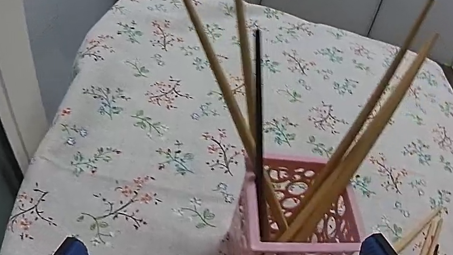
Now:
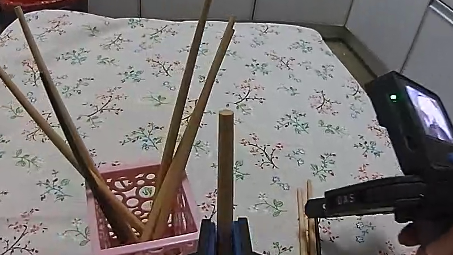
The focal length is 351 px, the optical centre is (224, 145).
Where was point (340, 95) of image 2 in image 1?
out of view
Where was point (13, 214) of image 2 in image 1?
[124, 176]
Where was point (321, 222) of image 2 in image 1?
out of view
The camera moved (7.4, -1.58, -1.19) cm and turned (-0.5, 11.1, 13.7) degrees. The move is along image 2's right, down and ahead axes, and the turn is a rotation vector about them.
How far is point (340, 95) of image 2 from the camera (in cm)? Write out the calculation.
In image 1: out of view, so can't triangulate
Depth by eye ≈ 53.2 cm
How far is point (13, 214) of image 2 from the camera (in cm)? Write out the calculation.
In image 1: (124, 176)
Lens distortion: too large to triangulate
Depth by eye ≈ 31.4 cm
